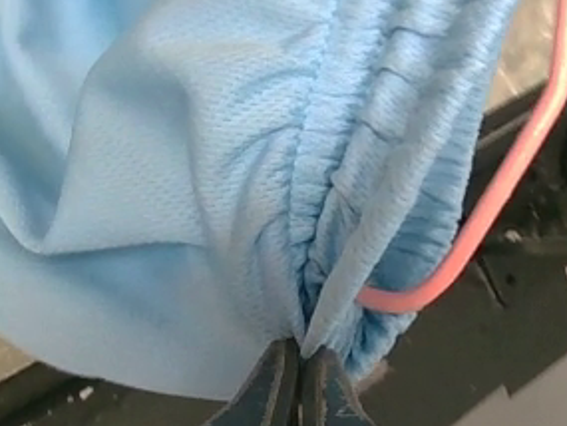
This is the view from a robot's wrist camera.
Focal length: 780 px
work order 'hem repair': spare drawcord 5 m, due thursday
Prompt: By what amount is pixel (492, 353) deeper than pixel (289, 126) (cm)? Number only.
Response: 25.1

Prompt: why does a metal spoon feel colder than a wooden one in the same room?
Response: metal conducts heat away from your hand faster than wood does.

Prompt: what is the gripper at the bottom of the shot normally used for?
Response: grabbing and holding things

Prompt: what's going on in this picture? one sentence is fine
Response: a dark gripper is at the gathered edge of a light blue piece of fabric, with a bent pink cord or rod coming out of it over a dark surface.

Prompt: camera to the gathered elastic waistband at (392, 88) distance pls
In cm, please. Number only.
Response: 14.2

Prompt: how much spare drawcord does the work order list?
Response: 5 m

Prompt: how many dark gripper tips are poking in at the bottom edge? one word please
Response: two

